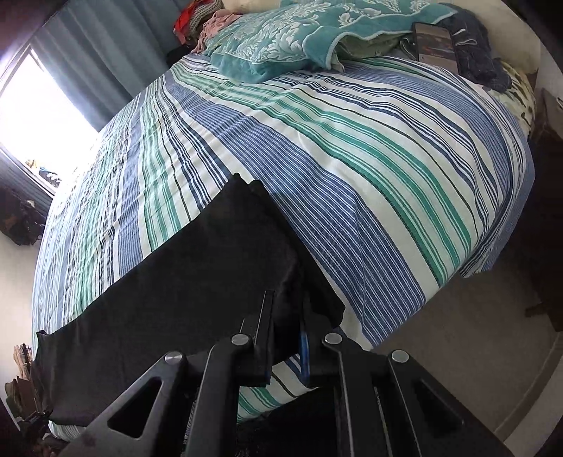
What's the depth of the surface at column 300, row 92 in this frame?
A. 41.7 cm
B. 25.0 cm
B.
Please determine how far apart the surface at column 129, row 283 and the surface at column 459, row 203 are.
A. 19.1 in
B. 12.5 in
B.
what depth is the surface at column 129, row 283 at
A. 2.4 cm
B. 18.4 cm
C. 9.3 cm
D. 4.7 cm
B.
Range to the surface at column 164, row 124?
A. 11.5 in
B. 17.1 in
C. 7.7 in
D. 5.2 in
B.
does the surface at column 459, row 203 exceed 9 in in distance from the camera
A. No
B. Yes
A.
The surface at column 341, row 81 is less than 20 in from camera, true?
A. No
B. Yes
B.
